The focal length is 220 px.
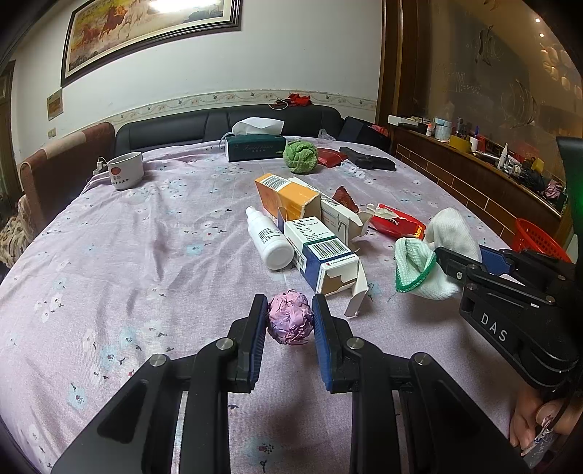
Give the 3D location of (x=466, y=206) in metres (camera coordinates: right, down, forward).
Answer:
(0.714, -0.148, 0.693)

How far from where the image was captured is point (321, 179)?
424mm

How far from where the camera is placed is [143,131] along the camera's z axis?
1.270 m

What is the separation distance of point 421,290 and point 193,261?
204mm

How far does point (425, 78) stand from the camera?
995 mm

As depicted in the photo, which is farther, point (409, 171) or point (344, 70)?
point (344, 70)

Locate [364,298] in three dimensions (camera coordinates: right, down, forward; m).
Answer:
(0.066, 0.050, 0.189)

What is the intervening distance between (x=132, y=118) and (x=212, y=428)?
218.0 cm

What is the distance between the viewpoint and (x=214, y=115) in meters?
1.342

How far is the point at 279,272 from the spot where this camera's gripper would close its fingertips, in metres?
0.081

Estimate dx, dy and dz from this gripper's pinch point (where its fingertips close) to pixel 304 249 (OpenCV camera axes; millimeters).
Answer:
(12, -29, 61)

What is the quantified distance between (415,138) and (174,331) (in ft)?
4.252

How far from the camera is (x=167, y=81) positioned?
49.59 inches

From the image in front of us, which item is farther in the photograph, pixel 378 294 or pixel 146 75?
pixel 146 75

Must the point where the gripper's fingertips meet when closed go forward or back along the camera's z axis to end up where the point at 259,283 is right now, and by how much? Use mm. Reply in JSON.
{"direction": "forward", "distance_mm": 67}

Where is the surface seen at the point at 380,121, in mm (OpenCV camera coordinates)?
(664, -900, 1391)

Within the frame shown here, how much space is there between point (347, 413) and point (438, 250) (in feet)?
0.440

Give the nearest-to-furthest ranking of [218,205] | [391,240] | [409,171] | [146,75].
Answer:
[391,240] < [218,205] < [409,171] < [146,75]

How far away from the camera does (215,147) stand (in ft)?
1.839

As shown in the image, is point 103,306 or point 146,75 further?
point 146,75

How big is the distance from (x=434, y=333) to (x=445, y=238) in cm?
8.3

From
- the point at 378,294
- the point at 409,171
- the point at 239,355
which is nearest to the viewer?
the point at 239,355

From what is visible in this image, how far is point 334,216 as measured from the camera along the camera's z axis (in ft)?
0.730

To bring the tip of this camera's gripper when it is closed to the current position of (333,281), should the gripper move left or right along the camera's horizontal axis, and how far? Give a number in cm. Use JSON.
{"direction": "right", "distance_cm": 3.4}

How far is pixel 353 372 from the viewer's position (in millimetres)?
66

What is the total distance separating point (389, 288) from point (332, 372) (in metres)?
0.157

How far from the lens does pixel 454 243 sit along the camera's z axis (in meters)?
0.139
